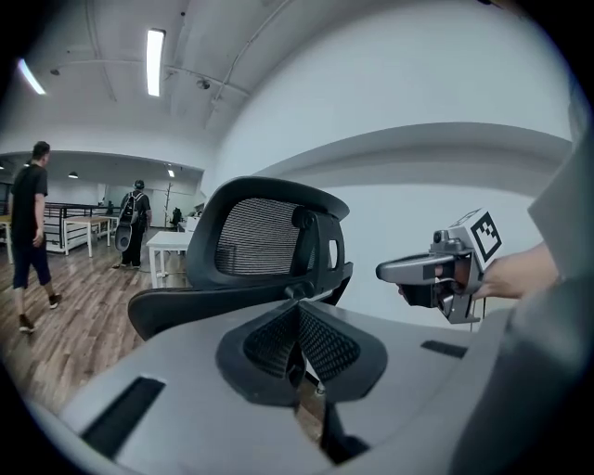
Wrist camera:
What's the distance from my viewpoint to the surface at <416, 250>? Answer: 626 millimetres from the camera.
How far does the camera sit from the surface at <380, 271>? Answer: It's 190 millimetres away.
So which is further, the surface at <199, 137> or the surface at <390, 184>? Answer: The surface at <199, 137> is more distant.
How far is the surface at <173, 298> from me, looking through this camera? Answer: It's 101 millimetres away.
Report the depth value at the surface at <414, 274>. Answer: That's 154 millimetres.
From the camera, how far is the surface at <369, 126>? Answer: It's roughly 512 millimetres from the lens.
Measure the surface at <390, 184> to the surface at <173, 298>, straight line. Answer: Roughly 981 millimetres.
